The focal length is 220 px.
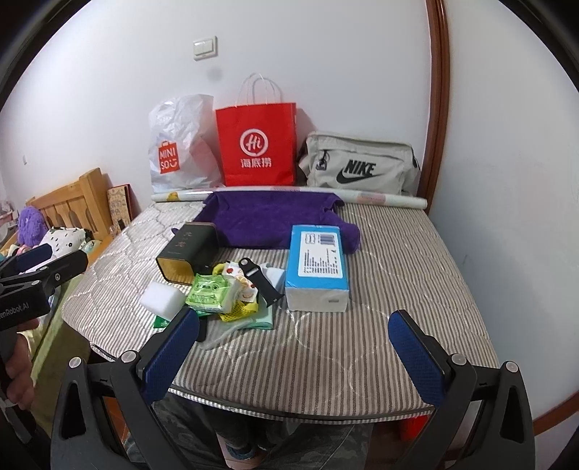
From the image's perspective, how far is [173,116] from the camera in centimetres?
52.5

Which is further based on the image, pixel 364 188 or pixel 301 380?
pixel 364 188

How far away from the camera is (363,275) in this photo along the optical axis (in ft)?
1.29

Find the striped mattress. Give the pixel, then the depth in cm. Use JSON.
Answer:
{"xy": [398, 275], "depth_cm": 39.4}

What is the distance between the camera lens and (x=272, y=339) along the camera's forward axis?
296 millimetres

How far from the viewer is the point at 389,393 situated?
22.3 cm

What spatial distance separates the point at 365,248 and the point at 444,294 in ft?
0.64

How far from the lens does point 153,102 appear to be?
0.60 metres

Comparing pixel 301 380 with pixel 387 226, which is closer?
pixel 301 380

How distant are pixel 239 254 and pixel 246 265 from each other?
10.6 cm

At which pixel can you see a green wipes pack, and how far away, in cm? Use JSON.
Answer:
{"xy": [210, 293], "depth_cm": 29.1}

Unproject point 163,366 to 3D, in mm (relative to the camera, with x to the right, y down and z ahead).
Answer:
(-51, 47, 66)

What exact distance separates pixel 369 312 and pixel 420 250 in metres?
0.23

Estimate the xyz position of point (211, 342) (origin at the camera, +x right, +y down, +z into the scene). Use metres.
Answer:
(-0.118, 0.138, 0.281)

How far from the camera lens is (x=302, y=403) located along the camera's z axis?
22.2cm

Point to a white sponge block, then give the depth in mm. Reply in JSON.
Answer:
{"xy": [163, 297], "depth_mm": 296}

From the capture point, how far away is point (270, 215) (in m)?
0.56

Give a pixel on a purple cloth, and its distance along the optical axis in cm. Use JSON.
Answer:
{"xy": [268, 217], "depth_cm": 54.8}

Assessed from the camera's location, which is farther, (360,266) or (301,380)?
(360,266)

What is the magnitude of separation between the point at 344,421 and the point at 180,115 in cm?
80.9

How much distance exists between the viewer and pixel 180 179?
24.09 inches
